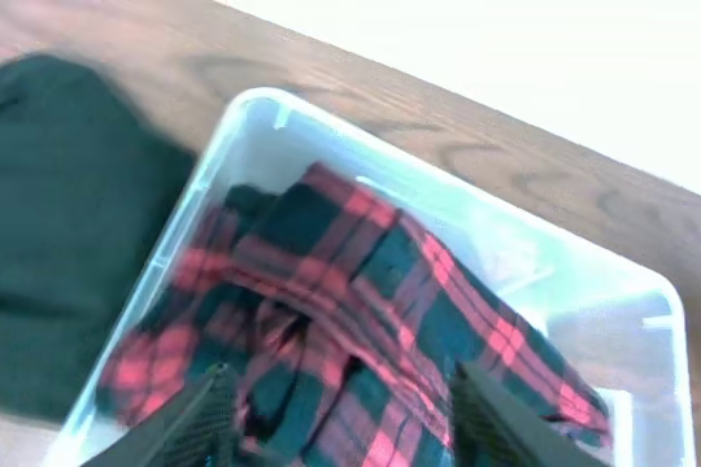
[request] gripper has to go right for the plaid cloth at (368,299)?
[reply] yes
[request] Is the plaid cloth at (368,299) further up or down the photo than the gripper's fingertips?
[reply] up
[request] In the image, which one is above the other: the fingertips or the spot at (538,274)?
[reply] the spot at (538,274)
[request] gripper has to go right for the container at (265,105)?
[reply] no
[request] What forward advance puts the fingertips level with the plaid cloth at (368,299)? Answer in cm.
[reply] 12.8
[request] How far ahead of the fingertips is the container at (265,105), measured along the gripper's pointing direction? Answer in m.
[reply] 0.214
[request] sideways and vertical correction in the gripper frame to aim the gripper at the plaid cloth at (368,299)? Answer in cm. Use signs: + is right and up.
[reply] 2.1, -6.6
